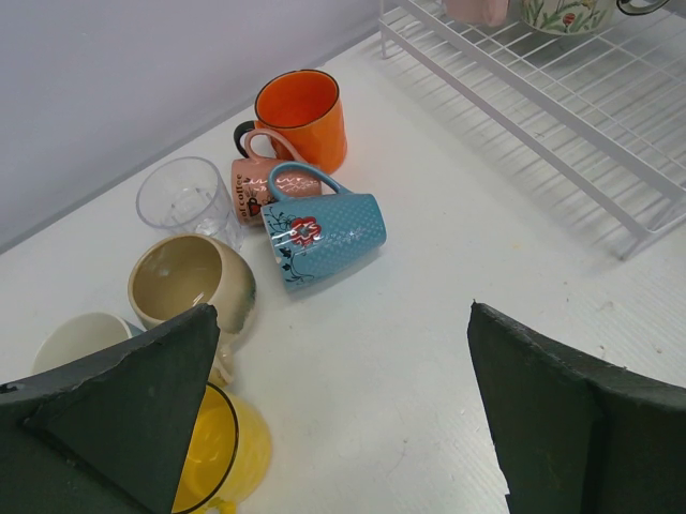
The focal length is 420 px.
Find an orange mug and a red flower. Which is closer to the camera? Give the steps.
Orange mug: pixel (298, 104), depth ≈ 47.2 cm
Red flower: pixel (306, 230), depth ≈ 36.0 cm
Comparison: 36.0 < 47.2
Answer: red flower
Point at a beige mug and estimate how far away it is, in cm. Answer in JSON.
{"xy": [189, 270], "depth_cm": 39.5}
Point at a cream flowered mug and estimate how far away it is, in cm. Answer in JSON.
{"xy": [553, 16], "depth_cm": 45.0}
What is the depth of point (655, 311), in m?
0.36
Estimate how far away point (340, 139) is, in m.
0.46
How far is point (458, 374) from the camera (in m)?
0.36
